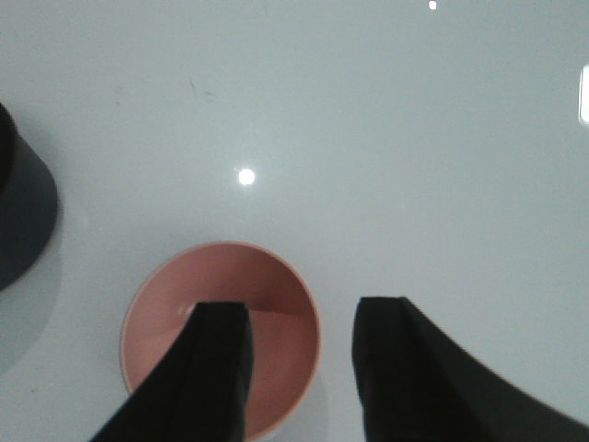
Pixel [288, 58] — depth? 497 mm.
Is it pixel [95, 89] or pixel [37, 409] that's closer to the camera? Pixel [37, 409].
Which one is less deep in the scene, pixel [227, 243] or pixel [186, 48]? Pixel [227, 243].
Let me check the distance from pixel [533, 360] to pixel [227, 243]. 258 mm.
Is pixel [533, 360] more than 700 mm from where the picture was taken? No.
